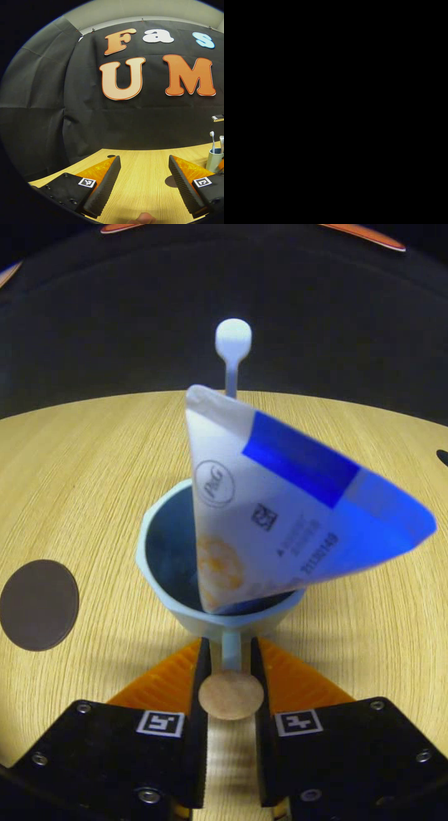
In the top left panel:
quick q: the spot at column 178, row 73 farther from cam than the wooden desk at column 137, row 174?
Yes
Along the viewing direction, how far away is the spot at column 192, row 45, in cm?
41.6
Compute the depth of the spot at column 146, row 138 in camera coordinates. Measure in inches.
23.7
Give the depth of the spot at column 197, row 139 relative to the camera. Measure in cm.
47.4
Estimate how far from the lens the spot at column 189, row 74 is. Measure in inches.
17.9
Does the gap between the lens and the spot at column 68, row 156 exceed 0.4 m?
Yes
